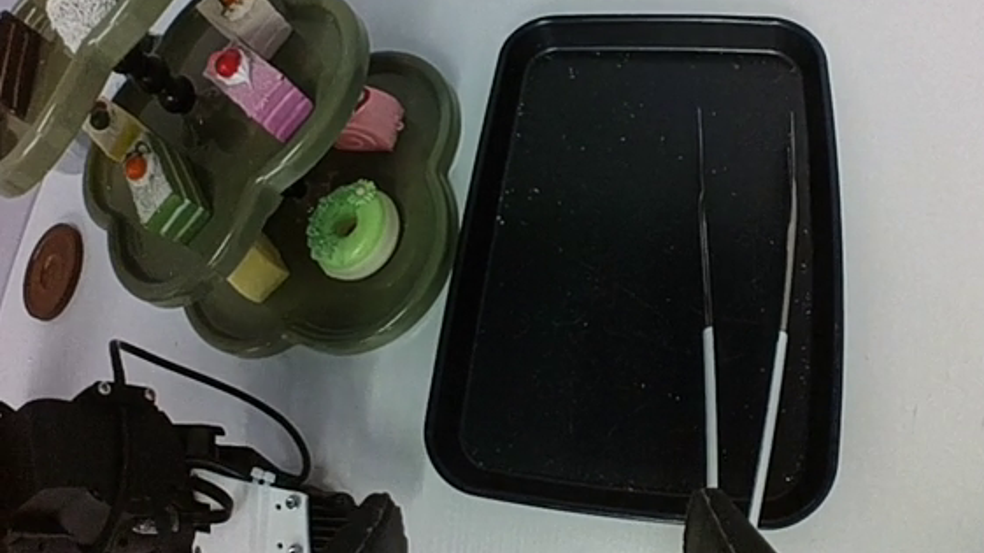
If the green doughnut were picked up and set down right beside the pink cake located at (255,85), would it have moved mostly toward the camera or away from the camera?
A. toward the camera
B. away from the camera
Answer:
A
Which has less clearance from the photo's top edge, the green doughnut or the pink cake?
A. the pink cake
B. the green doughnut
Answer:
A
